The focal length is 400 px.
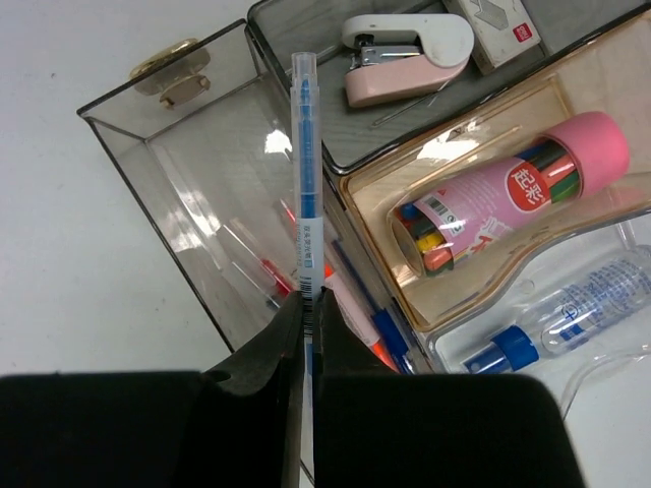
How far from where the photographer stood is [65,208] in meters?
0.223

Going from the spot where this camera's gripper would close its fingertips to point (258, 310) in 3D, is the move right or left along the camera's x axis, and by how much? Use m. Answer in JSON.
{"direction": "left", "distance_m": 0.035}

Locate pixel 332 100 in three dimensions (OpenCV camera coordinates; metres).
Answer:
(0.003, -0.083, 0.226)

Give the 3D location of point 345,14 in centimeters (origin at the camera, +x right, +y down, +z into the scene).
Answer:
(0.9, -11.8, 20.3)

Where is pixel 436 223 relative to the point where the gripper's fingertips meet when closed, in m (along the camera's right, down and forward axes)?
(0.058, -0.031, 0.044)

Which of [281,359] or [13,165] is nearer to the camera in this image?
[281,359]

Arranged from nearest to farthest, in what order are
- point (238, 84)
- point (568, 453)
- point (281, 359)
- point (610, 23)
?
point (568, 453)
point (281, 359)
point (610, 23)
point (238, 84)

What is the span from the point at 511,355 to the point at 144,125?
231mm

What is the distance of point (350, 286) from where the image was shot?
233 mm

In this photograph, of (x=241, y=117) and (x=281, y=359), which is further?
(x=241, y=117)

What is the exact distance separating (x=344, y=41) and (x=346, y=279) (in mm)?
129

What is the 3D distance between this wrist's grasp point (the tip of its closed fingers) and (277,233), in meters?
0.086

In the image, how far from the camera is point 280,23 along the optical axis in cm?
17.0

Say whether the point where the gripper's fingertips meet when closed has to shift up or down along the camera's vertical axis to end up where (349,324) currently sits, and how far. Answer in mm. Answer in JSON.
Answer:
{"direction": "down", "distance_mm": 25}

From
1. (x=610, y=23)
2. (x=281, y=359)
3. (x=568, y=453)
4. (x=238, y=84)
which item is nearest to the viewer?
(x=568, y=453)

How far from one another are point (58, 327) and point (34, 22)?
0.168 metres

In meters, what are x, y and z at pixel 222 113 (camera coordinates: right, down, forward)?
(-0.058, -0.074, 0.221)

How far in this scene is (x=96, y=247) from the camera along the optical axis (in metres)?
0.226

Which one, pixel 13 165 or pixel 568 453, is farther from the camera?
pixel 13 165

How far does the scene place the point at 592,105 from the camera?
224mm

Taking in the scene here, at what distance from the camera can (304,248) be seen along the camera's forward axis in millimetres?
144

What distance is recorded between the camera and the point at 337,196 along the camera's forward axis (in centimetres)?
17.6

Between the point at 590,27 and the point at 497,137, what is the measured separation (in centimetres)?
7.3

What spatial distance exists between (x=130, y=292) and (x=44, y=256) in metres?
0.051

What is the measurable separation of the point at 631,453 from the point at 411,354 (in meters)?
0.172

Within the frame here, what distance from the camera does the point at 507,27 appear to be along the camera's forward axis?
208 millimetres

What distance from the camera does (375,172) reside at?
23.0 centimetres
